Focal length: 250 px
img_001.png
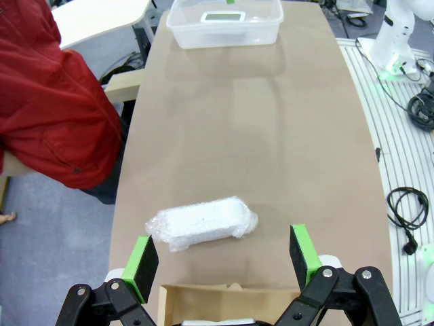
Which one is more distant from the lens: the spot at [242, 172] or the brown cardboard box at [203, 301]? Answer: spot at [242, 172]
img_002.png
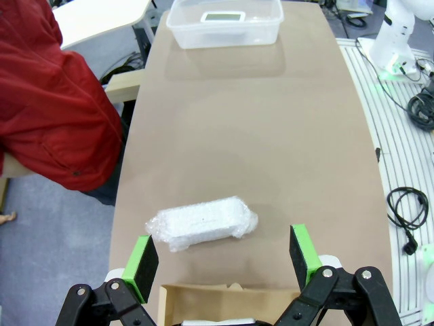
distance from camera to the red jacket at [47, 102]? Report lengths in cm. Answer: 44.7
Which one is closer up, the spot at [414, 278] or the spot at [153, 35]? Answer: spot at [414, 278]
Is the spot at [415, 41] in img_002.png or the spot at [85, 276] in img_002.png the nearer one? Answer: spot at [85, 276] in img_002.png
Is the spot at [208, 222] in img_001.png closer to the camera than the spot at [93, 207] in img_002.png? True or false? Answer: True
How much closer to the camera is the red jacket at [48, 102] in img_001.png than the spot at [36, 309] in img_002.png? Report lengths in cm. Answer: 80.5
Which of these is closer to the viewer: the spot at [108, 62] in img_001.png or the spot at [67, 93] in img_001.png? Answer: spot at [67, 93] in img_001.png
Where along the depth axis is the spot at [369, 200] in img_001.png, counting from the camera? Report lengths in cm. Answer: 45.5
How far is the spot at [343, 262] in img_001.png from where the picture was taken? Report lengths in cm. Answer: 41.6
